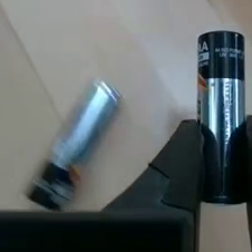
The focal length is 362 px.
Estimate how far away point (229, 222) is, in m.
0.135
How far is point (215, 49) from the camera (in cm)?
9.6
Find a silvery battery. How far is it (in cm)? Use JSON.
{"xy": [77, 144], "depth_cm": 13.6}
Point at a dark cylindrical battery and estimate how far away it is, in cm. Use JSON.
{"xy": [222, 111], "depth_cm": 9.3}
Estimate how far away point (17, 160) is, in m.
0.138
